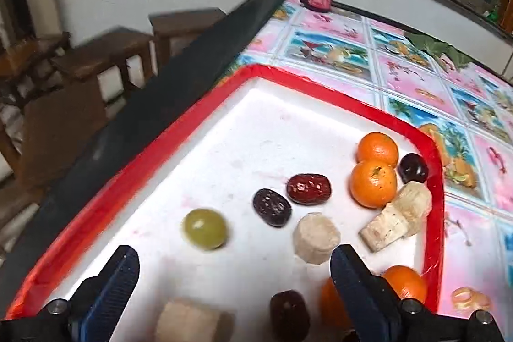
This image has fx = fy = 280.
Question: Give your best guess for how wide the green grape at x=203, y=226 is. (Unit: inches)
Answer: 1.0

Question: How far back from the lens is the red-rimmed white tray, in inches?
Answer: 9.9

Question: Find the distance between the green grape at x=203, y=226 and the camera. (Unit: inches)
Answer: 6.2

